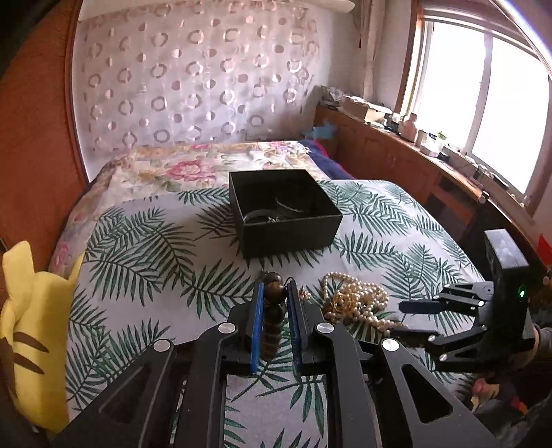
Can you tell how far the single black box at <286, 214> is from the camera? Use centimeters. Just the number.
31.4
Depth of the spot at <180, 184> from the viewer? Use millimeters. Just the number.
882
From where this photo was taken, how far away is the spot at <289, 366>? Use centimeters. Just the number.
17.2
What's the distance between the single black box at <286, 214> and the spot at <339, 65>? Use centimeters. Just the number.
237.1
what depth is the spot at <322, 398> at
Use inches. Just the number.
5.9
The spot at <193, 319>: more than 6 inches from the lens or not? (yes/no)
yes
